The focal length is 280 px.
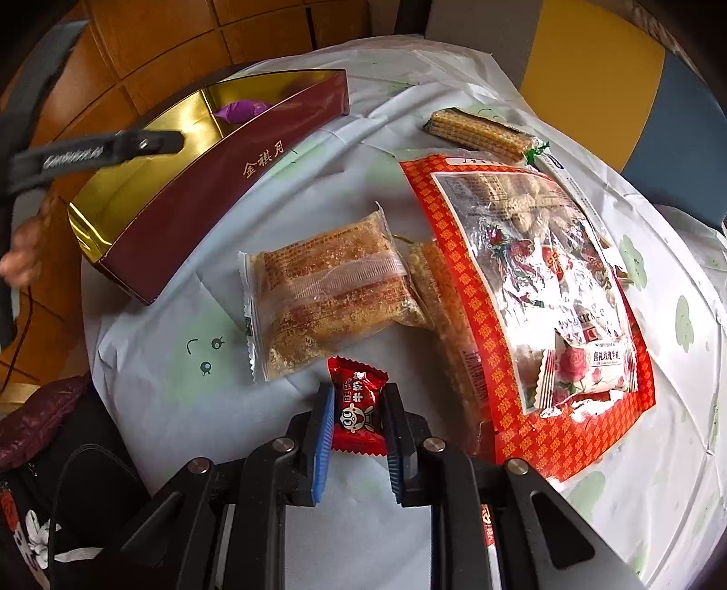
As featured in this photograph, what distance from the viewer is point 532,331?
0.10 meters

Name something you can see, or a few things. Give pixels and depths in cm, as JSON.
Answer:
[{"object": "red milk candy", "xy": [359, 409], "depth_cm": 10.7}]

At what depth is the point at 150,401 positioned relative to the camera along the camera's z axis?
127 millimetres

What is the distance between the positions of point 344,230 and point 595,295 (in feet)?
0.47

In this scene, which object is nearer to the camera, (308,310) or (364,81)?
(308,310)

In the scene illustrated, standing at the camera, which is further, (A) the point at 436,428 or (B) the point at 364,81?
(B) the point at 364,81

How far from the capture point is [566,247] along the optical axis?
12.5 cm

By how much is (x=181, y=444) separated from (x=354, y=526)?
0.10m

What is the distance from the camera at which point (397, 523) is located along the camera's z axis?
10.0 centimetres

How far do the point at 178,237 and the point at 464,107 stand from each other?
0.974 feet

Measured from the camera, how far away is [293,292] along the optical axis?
125 millimetres

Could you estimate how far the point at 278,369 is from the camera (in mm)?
124

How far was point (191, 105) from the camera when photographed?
27.3 cm

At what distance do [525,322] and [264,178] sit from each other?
0.21 meters

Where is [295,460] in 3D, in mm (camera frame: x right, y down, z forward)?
(-18, 42, 72)

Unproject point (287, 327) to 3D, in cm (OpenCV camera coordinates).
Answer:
(-3.1, 0.5, 12.1)

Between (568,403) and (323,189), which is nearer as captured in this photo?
(568,403)

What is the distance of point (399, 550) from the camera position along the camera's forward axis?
0.307ft
